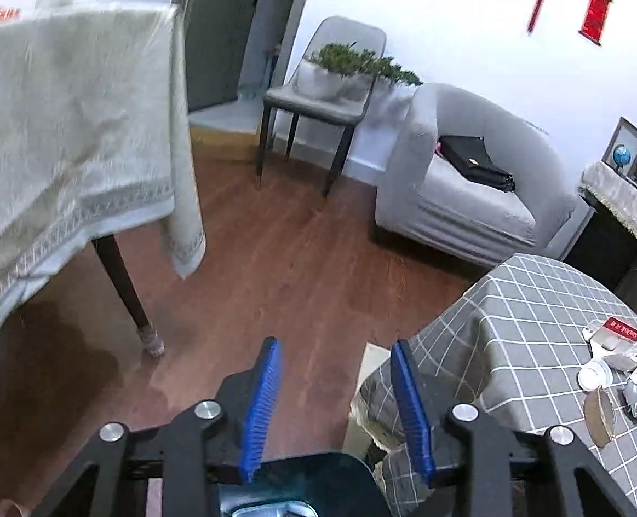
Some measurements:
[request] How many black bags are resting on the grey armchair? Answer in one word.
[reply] One
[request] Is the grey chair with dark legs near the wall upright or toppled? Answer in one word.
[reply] Upright
[request] Is the camera more than 56 centimetres away from the grey sofa at column 460, row 195?
[reply] Yep
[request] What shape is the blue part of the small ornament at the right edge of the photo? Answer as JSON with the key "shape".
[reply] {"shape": "sphere"}
